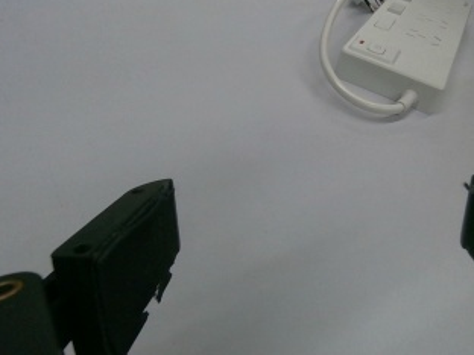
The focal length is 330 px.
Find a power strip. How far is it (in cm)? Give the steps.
Pixel: (398, 55)
Endpoints: (362, 25), (453, 59)
Apparent span = √((453 - 362)² + (59 - 25)²) = 97 px
True span ≈ 8.4 cm
Distance from the camera = focal length · true span / apparent span = 330 · 8.4 / 97 = 28.6 cm
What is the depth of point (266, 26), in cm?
32.4
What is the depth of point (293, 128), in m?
0.229
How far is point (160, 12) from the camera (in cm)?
31.2
